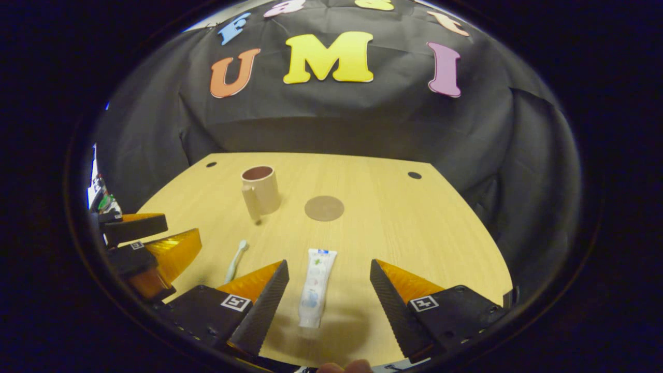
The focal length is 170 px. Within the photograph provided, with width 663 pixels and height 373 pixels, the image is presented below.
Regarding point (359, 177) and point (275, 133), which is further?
point (275, 133)

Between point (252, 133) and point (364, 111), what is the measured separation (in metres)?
0.513

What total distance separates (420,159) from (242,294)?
0.792 metres

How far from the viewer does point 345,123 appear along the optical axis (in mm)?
614

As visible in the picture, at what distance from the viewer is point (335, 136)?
2.153ft

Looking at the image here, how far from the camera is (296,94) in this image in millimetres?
554

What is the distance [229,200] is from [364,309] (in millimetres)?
453

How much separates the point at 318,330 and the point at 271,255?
17.9 centimetres

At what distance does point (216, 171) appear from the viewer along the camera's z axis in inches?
23.24

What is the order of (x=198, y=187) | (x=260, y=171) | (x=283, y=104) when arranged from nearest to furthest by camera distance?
1. (x=260, y=171)
2. (x=198, y=187)
3. (x=283, y=104)

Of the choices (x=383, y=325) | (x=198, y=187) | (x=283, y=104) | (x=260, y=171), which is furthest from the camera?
(x=283, y=104)

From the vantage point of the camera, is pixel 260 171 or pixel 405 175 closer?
pixel 260 171

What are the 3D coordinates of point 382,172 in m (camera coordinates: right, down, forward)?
(0.187, -0.121, 0.572)

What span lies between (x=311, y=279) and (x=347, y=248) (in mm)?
100

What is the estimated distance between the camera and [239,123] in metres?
0.650

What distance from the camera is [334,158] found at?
67.0 cm

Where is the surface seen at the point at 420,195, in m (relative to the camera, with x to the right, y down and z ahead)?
(0.273, -0.025, 0.456)

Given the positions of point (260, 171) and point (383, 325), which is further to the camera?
point (260, 171)

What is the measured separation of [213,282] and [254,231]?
0.160 metres

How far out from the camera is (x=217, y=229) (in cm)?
34.0

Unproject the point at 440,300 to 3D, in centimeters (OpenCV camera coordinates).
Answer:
(6.3, 6.3, 6.5)

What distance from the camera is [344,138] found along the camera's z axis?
65.8 cm

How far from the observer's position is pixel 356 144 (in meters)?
0.667
